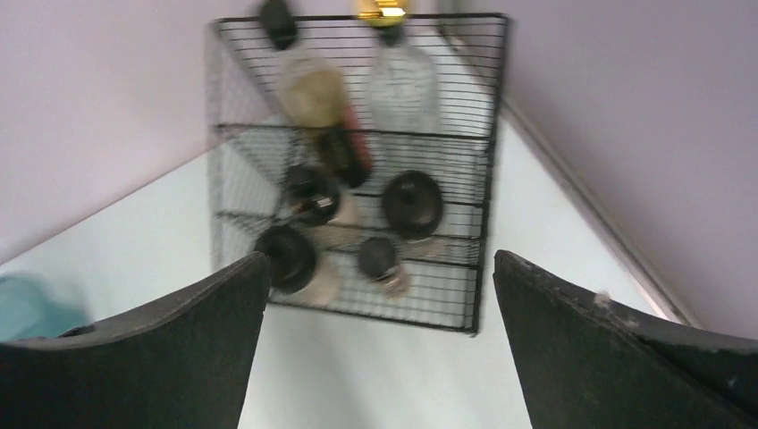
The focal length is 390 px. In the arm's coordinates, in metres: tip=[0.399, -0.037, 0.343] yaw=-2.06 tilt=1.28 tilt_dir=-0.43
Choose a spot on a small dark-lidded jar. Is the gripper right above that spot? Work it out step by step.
Small dark-lidded jar: pixel (380, 265)
Spot straight below the gripper: (436, 334)
Offset right in the image ~ -0.037 m
Offset up in the image ~ 0.047 m
Image right, in the arm's axes = (cos(yaw), sin(yaw)) = (cos(-2.06), sin(-2.06)) = (-0.470, -0.883)
Image up, in the arm's axes = (-sin(yaw), cos(yaw)) = (0.883, -0.470)
Move = offset right * image right + offset up * image up = -0.037 * (-0.470, -0.883) + 0.047 * (0.883, -0.470) = (0.059, 0.011) m
New position = tip + move = (0.399, -0.037) + (0.059, 0.011) = (0.458, -0.026) m
Length of the move = sqrt(0.059**2 + 0.011**2) = 0.060 m
Lined up (within 0.02 m)? 0.060 >= 0.02, so no
